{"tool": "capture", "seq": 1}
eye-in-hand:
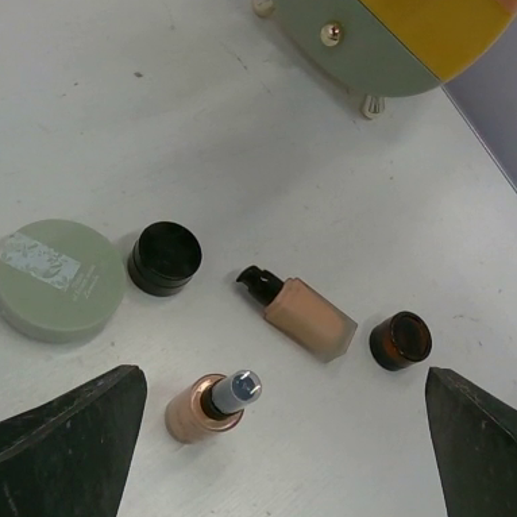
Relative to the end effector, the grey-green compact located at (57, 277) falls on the left.
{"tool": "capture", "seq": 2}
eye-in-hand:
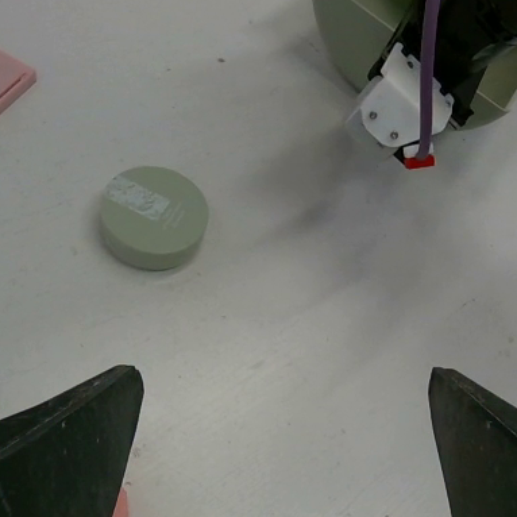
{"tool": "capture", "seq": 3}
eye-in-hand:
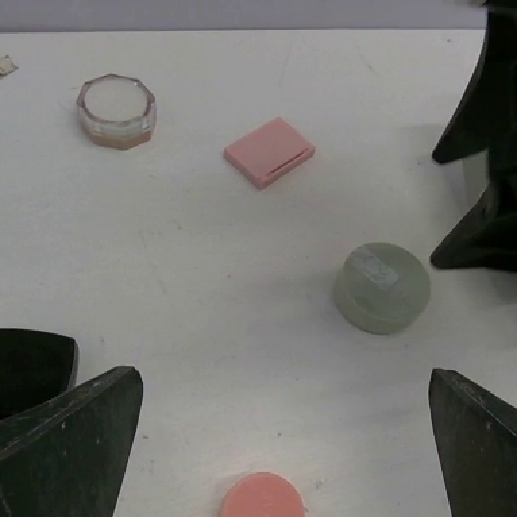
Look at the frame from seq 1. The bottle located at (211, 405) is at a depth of 12.2in.
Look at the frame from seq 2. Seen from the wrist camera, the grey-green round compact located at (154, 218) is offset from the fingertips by 4.0in to the left.
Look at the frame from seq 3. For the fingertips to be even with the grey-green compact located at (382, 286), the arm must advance 8.4in.
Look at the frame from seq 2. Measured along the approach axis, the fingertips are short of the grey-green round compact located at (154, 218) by 8.4in.
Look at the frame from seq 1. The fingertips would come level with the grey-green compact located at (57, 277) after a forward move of 5.7in.
